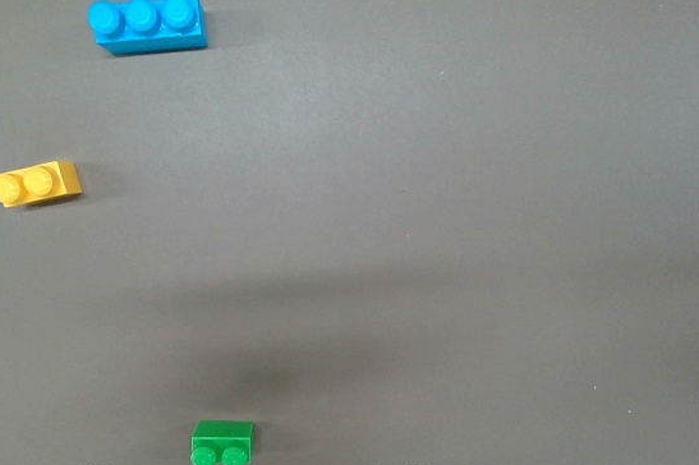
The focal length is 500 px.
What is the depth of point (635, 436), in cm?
58.5
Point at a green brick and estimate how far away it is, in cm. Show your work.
Location: (222, 445)
Edges: (191, 445), (252, 445)
Span in pixels = 252 - 191 = 61 px
Actual span: about 6.6 cm
Distance = focal length * actual span / span in pixels = 500 * 6.6 / 61 = 54.1 cm
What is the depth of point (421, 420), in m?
0.576
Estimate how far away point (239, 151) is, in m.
0.497
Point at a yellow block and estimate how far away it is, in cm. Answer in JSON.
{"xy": [37, 183], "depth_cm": 45.3}
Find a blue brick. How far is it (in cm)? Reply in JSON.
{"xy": [148, 23], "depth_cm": 42.1}
